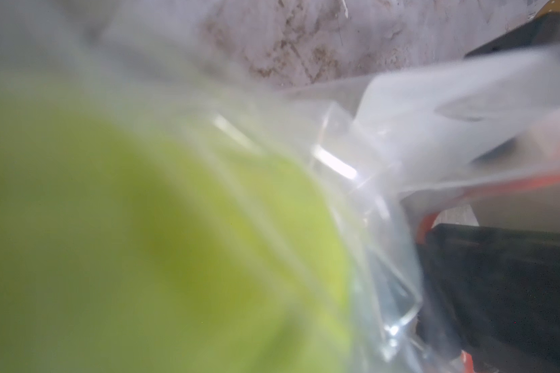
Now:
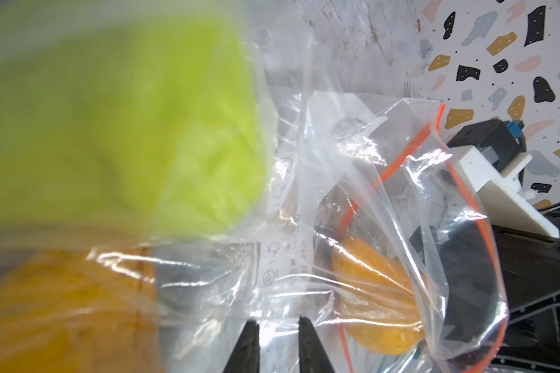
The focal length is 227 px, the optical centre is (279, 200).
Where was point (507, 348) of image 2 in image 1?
moved
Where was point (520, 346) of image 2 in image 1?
moved
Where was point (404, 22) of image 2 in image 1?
out of view
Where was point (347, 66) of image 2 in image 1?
[434, 32]
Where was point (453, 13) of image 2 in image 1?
out of view
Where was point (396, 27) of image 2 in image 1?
out of view
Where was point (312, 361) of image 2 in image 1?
moved
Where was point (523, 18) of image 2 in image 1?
out of view
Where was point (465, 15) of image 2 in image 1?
out of view
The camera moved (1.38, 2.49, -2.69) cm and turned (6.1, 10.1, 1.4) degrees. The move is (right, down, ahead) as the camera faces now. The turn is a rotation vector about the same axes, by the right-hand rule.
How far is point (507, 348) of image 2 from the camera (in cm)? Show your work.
Same point in image 1: it moved, so can't triangulate
Depth ≈ 15.2 cm
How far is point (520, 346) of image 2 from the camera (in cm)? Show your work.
Same point in image 1: it moved, so can't triangulate
Depth ≈ 15.1 cm
